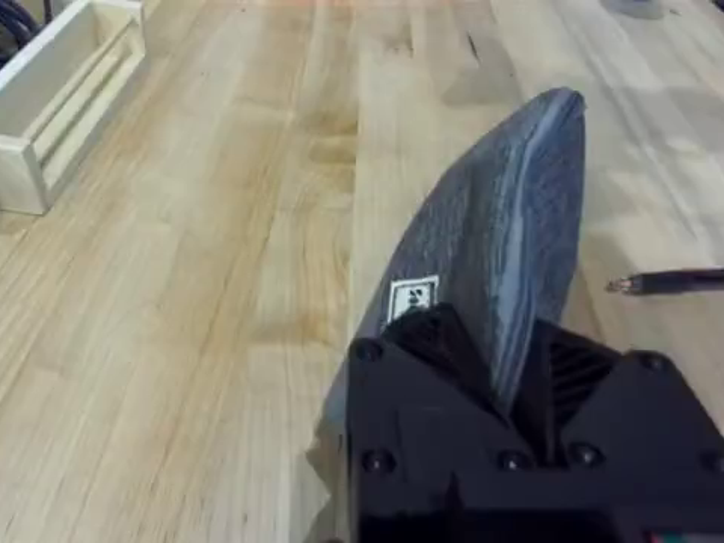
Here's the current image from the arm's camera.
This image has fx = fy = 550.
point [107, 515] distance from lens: 19.3 centimetres
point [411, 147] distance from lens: 38.6 centimetres
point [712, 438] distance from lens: 13.2 centimetres
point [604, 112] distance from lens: 46.7 centimetres
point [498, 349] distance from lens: 17.1 centimetres
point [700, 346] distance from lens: 30.0 centimetres
